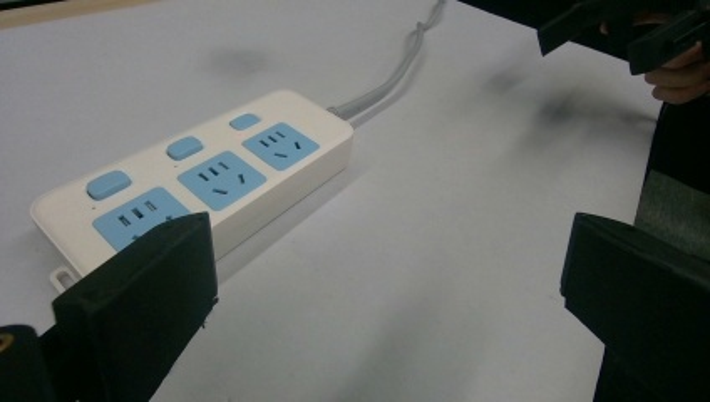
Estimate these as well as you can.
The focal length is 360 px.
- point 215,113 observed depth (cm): 27.7
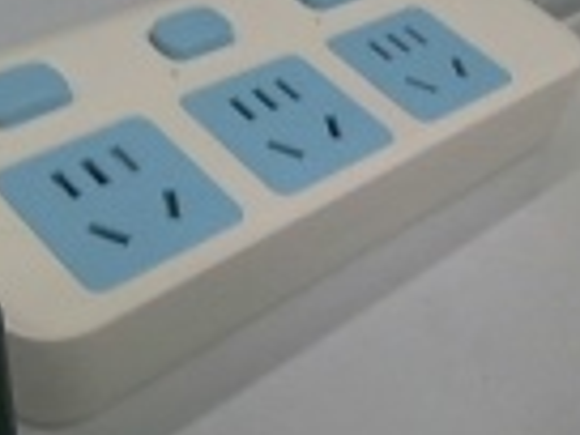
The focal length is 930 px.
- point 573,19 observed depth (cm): 30.3
